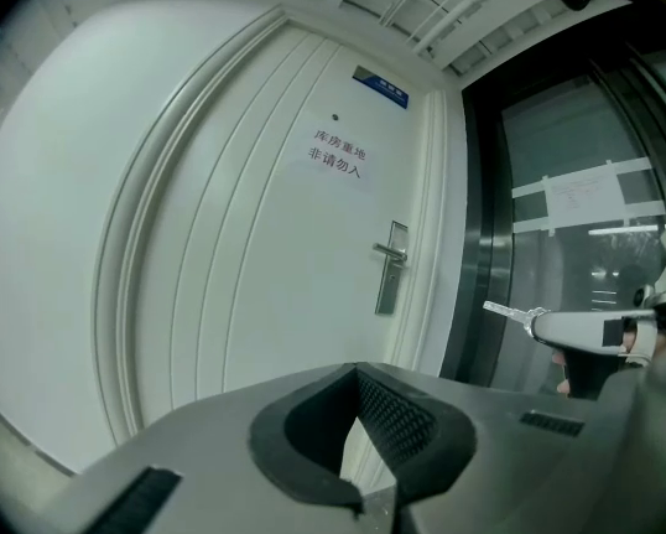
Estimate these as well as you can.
**Do you have the lock plate in sight? Write 1 for yes and 0 for no.**
1

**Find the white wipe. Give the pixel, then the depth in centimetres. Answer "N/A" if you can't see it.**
N/A

